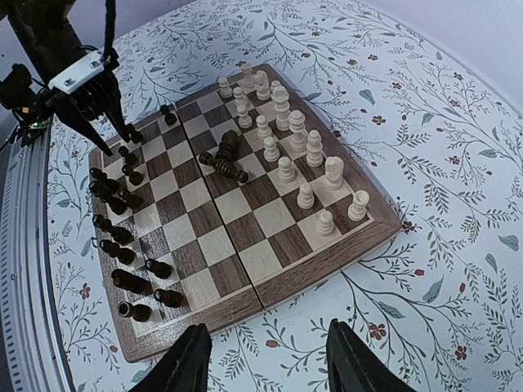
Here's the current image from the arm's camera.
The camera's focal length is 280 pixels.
The lateral shift required before the jaws line up with the board at <242, 248> is 0.019 m to the left.
Taken left-right from the claw, the dark pawn at <162, 269> is located 0.090 m to the left.
